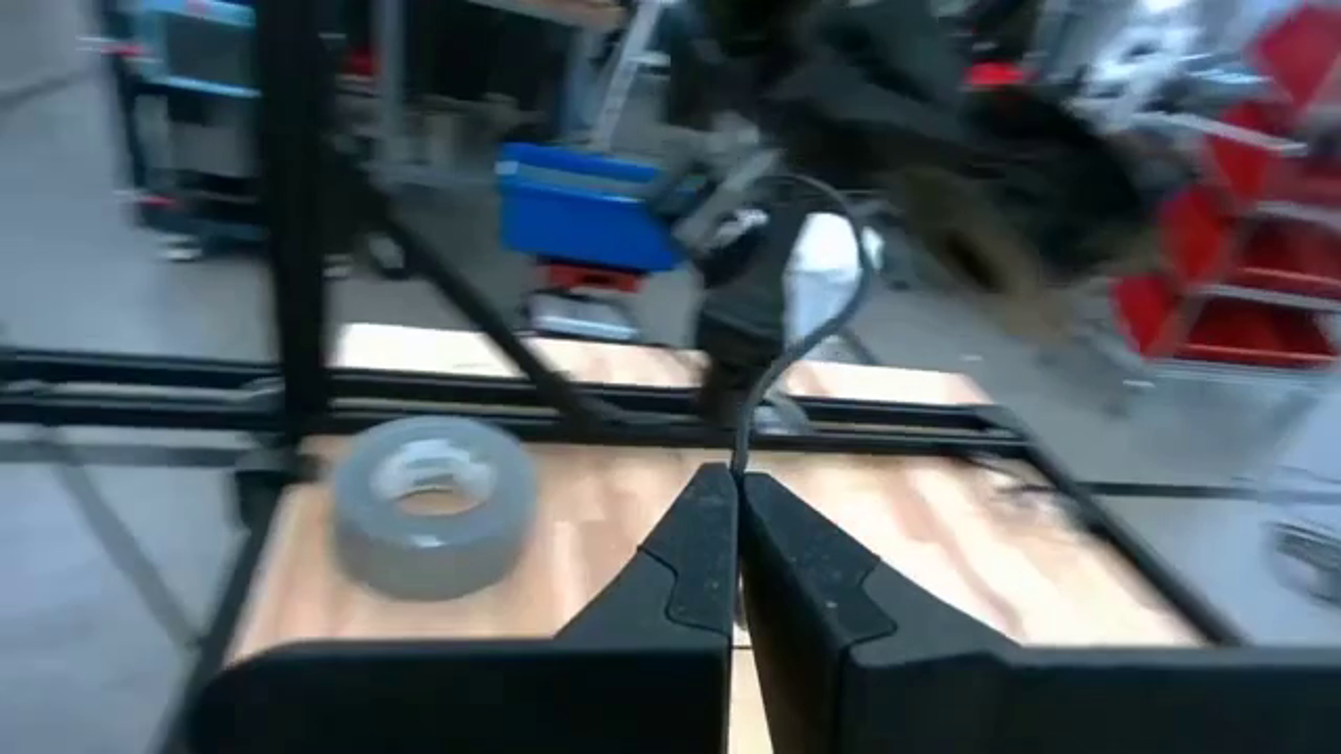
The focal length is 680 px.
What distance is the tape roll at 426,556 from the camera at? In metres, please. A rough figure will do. around 0.41 metres
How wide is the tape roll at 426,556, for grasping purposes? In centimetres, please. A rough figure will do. around 12 centimetres
